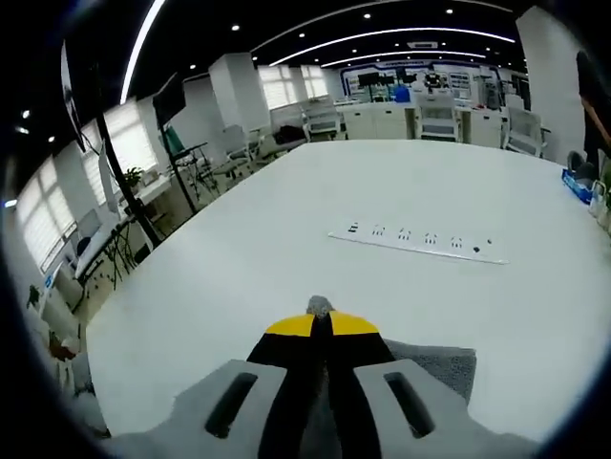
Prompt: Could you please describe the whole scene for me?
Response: A gripper with black and yellow fingertips reaches over a large white table, holding or touching a grey cloth. A long white strip with sockets lies further back on the table. Behind it is an office with white chairs, desks, bright windows and a dark ceiling with strip lights.

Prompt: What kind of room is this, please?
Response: An office or workspace

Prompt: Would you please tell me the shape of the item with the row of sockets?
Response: Long, thin and straight

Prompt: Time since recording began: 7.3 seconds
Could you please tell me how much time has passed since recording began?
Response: 7.3 seconds have passed since recording began.

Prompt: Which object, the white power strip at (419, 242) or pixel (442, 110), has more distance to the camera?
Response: Pixel (442, 110)

